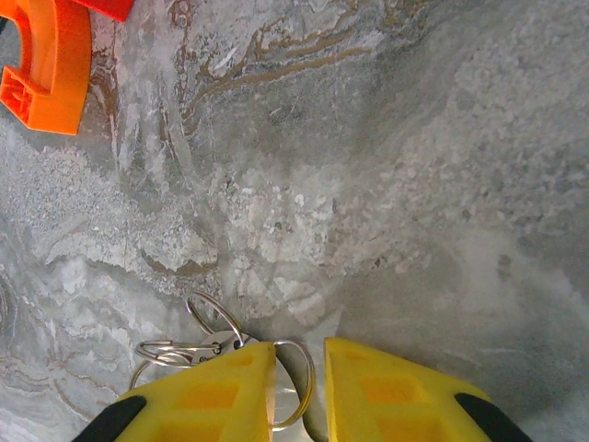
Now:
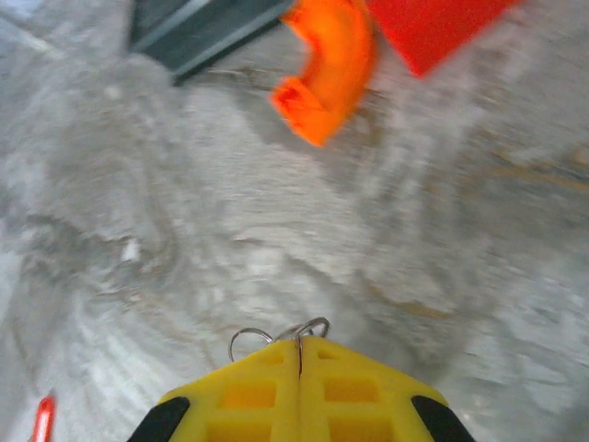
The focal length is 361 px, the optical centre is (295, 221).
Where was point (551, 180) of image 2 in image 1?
[248, 80]
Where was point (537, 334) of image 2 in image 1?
[282, 250]
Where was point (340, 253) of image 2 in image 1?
[122, 239]
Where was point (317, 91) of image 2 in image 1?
[35, 74]
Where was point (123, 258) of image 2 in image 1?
out of view
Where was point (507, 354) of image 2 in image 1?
[267, 283]
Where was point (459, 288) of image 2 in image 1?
[215, 231]
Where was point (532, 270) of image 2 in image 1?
[260, 184]
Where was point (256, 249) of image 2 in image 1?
[64, 266]
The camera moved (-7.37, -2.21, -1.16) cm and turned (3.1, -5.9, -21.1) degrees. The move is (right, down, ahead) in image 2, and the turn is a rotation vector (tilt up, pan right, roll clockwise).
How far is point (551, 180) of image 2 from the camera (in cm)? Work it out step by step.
Same point in image 1: (248, 80)
Lens distortion: small
Without the rotation = (248, 80) rotated by (-3.1, 5.9, 21.1) degrees = (334, 101)
Disparity in x = 334 − 551 = -217 px
Pixels from centre = 334 − 295 = 39 px
Depth = (focal length × move right − pixels from centre × move ahead) / disparity = (361 × (-7.37) − 39 × (-1.16)) / (-217) = (-2660.57 − (-45.24)) / (-217) = -2615.33 / (-217) = 12.1 cm
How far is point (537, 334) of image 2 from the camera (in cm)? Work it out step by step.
Same point in image 1: (282, 250)
Lens distortion: small
Without the rotation = (282, 250) rotated by (-3.1, 5.9, 21.1) degrees = (305, 269)
Disparity in x = 305 − 537 = -232 px
Pixels from centre = 305 − 295 = 10 px
Depth = (focal length × move right − pixels from centre × move ahead) / disparity = (361 × (-7.37) − 10 × (-1.16)) / (-232) = (-2660.57 − (-11.6)) / (-232) = -2648.97 / (-232) = 11.4 cm
